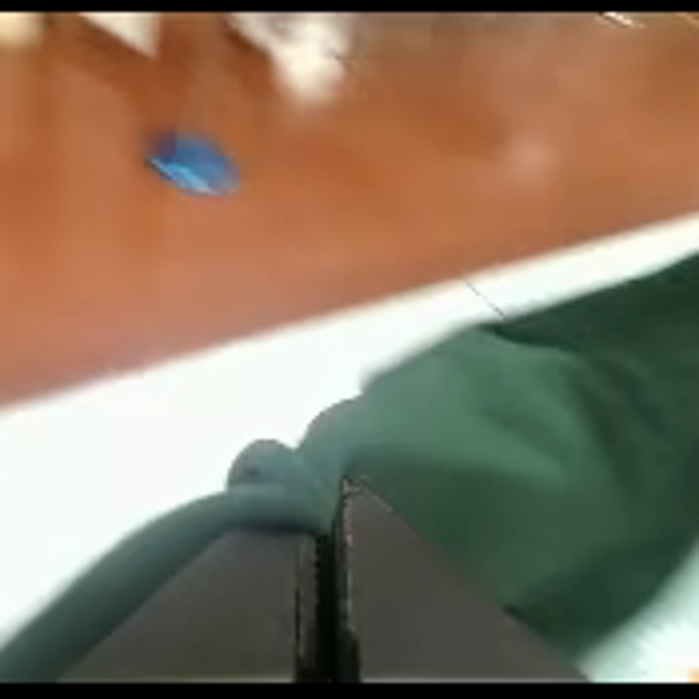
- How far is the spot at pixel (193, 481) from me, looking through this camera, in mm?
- Roughly 858mm
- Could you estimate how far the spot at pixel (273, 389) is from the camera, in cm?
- Roughly 98.0cm
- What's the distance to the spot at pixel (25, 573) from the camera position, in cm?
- Roughly 74.1cm
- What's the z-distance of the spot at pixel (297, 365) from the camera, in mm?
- Roughly 1017mm
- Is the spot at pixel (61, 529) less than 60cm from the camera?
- No
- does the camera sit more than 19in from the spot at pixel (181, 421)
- Yes
